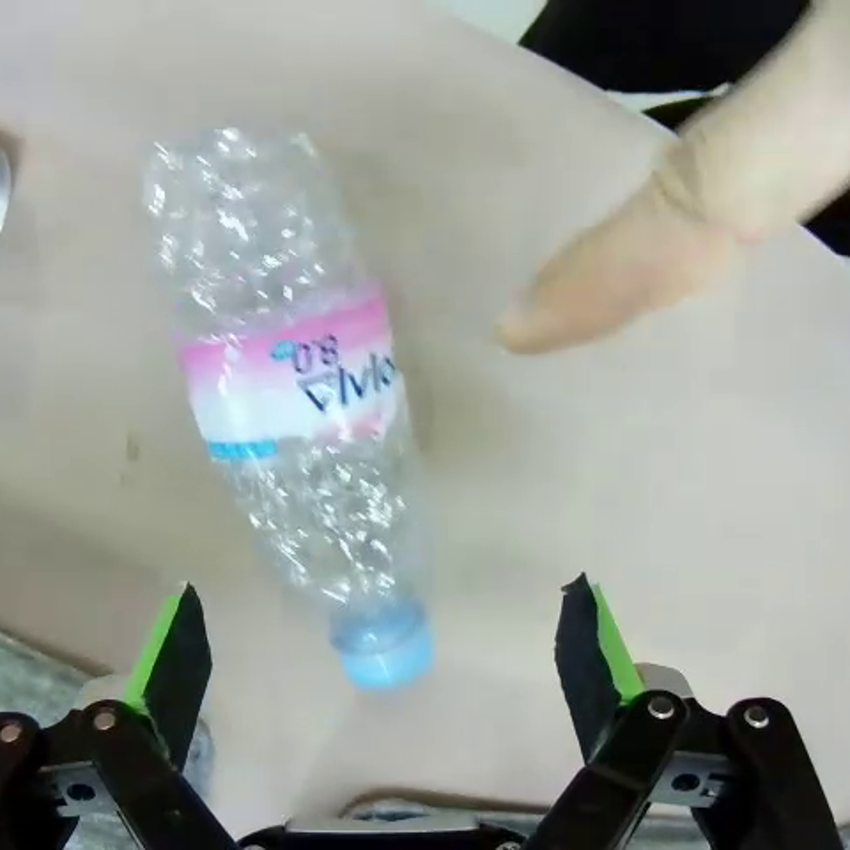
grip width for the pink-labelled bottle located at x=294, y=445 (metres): 0.055
